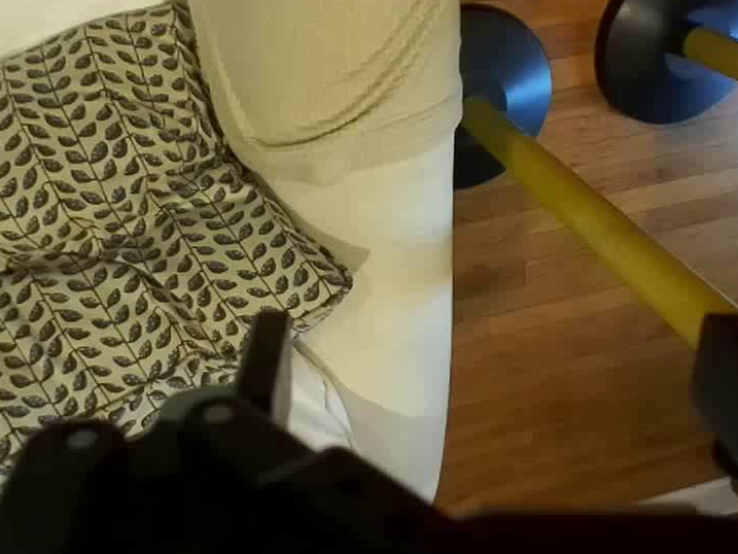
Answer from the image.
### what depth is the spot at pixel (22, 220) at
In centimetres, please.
68.6 centimeters

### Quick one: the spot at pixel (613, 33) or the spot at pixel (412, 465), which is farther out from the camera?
the spot at pixel (613, 33)

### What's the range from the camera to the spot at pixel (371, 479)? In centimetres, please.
9.3 centimeters

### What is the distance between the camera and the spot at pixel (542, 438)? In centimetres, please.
201.4 centimeters

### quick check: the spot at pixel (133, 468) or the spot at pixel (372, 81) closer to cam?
the spot at pixel (133, 468)

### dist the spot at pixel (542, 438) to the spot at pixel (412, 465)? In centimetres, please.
116.6 centimeters

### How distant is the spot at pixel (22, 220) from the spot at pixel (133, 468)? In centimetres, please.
64.8 centimeters

